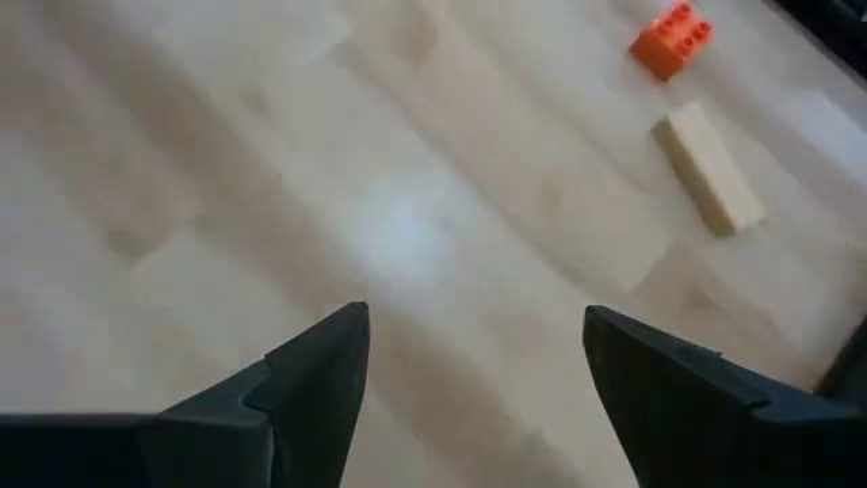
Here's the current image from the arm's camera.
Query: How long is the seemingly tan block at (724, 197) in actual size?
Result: around 7.7 centimetres
